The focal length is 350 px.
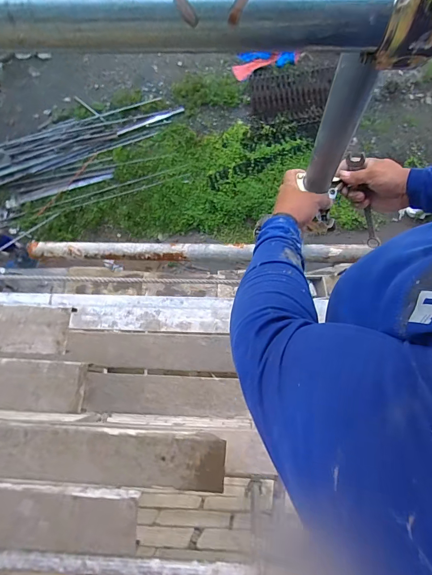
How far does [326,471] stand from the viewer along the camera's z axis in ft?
0.620

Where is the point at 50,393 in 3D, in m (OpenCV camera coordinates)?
(-0.495, 0.314, 1.122)

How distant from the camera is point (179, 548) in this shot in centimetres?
168.6

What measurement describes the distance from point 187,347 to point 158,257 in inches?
24.81

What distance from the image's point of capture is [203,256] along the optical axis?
35.68 inches

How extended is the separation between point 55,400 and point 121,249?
52.4cm

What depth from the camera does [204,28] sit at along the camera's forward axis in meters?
0.223

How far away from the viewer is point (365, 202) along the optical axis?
620 mm

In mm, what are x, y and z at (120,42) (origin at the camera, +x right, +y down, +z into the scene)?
(-68, -177, 242)

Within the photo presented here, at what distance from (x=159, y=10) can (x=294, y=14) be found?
0.090 meters

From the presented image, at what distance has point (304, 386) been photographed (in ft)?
0.781

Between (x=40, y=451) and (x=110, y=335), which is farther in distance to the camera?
(x=110, y=335)

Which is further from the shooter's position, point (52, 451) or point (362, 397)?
point (52, 451)

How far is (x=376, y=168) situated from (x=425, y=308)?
45.6 centimetres

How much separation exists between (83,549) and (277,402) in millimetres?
1118

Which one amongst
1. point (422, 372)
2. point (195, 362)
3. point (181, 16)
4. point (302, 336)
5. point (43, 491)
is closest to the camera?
point (422, 372)

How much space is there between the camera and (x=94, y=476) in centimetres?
109.3

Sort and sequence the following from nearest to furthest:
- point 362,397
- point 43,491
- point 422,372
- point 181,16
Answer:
point 422,372
point 362,397
point 181,16
point 43,491

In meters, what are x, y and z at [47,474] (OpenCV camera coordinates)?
(-0.478, 0.533, 1.087)

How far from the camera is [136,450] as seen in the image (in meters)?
1.081

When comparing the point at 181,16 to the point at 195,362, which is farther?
the point at 195,362

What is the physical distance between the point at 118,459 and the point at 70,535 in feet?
0.677

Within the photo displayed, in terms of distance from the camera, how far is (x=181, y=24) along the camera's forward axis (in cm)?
22.1
